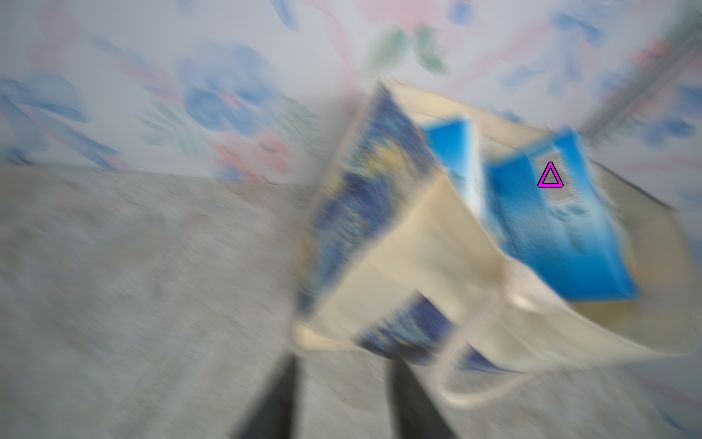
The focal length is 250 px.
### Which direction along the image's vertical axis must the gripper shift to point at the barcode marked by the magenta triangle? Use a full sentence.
In the gripper's camera frame, the direction toward the barcode marked by the magenta triangle is up.

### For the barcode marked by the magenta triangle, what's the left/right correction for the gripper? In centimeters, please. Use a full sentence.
Taken left-right from the claw, the barcode marked by the magenta triangle is located 17.0 centimetres right.

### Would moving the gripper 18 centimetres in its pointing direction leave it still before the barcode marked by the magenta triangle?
no

